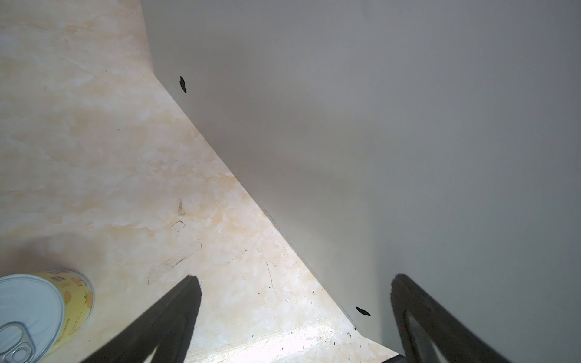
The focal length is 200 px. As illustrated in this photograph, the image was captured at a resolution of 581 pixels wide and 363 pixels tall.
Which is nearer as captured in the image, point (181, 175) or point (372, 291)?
point (372, 291)

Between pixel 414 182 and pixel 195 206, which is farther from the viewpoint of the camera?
pixel 195 206

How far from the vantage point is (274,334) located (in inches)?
11.29

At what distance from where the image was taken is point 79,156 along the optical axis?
25.2 cm

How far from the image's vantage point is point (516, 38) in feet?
0.227

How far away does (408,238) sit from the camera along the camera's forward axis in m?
0.152

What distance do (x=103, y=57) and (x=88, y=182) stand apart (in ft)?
0.587

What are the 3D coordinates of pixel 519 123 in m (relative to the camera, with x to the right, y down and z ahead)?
(0.089, -0.018, 0.080)

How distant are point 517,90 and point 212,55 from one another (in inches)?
8.30

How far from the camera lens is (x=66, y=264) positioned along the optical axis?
221mm

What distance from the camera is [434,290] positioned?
16.4 cm

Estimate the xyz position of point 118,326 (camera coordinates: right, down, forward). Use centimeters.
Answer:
(-19.4, 16.0, 22.4)

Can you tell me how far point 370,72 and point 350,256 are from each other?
0.178 meters

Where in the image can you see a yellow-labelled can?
[47,314]

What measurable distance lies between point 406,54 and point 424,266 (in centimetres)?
14.3

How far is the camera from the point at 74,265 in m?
0.223

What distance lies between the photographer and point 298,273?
1.073 ft

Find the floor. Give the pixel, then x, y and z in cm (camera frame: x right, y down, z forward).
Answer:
(94,157), at (-25.5, -1.7, 25.8)

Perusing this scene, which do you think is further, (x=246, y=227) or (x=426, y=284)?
(x=246, y=227)
